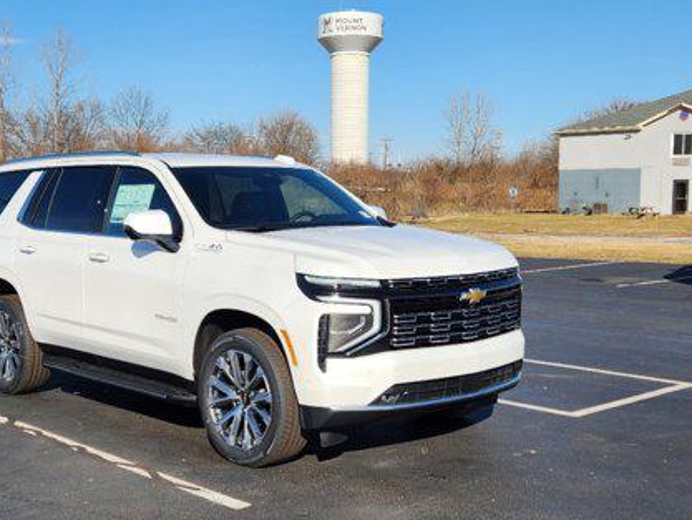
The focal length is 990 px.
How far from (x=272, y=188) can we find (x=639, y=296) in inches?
426

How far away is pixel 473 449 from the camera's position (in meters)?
6.74

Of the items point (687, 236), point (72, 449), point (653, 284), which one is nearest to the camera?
point (72, 449)

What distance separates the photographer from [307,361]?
5642 mm

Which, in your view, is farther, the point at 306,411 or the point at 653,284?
the point at 653,284

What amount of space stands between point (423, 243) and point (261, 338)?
1.22 m

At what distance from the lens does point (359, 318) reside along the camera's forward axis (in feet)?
18.5

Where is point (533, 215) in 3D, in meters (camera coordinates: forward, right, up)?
(61.38, 11.47, 2.74)

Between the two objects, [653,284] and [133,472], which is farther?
[653,284]

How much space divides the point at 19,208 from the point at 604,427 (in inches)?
197

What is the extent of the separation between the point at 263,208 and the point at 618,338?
21.1 feet

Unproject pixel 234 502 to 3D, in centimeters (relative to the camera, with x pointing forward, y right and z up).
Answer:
(552, -63, -137)

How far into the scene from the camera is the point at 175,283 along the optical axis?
21.3 feet

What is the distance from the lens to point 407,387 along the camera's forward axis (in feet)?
18.8

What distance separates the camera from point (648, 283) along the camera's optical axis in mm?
18797

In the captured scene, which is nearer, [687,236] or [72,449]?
[72,449]

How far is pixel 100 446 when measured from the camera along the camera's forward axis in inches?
264

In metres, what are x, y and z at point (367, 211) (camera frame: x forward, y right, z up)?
(7.57, 0.16, 0.37)

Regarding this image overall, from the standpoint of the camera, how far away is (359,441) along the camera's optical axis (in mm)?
6882

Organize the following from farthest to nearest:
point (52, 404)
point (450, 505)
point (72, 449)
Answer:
point (52, 404) → point (72, 449) → point (450, 505)

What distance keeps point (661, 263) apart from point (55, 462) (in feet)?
65.5

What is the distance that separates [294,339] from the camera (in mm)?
5699

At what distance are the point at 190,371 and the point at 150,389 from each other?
42cm
